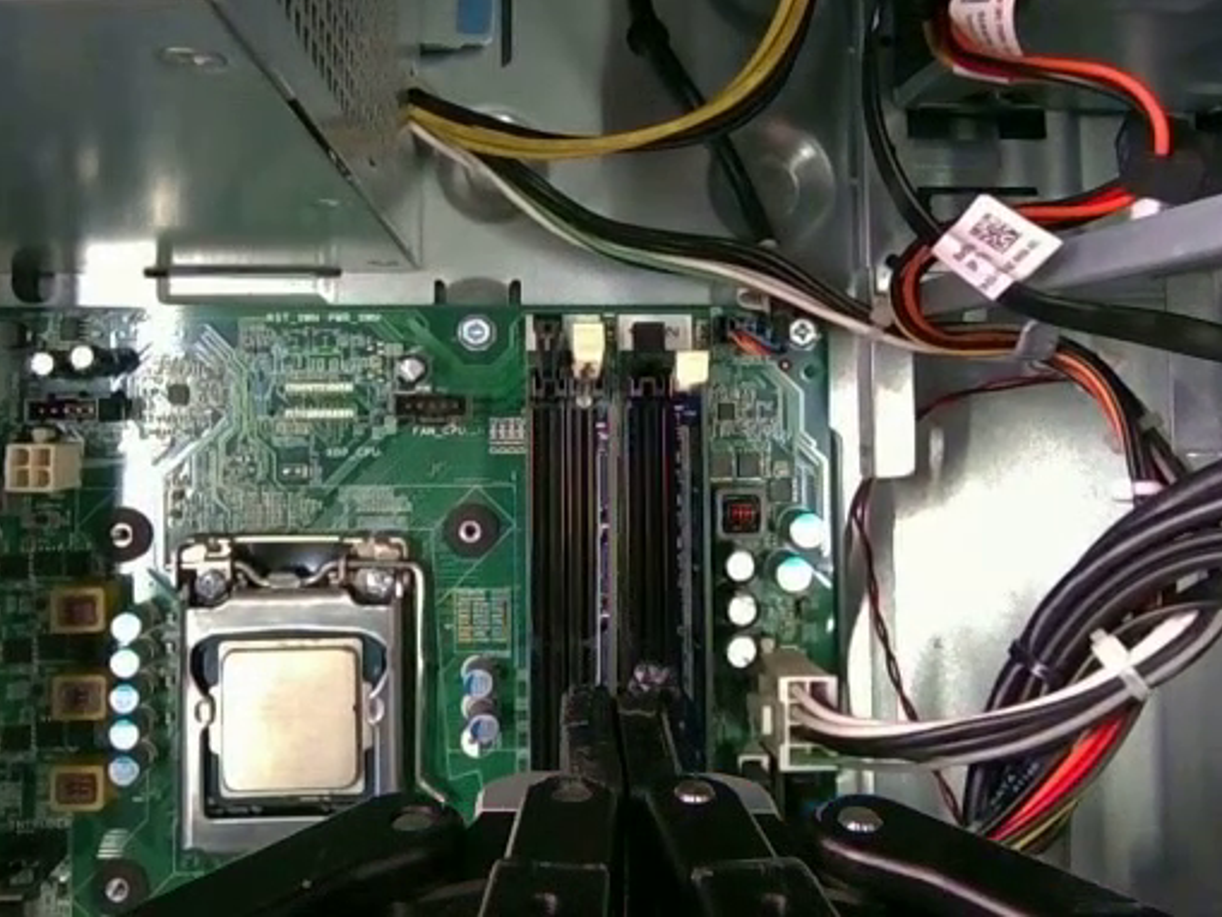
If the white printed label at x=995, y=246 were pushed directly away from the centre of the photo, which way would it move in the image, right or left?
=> Right
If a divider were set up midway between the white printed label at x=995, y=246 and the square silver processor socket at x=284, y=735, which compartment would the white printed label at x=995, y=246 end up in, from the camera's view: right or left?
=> Right
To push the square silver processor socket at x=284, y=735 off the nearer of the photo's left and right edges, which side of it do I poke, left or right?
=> Right
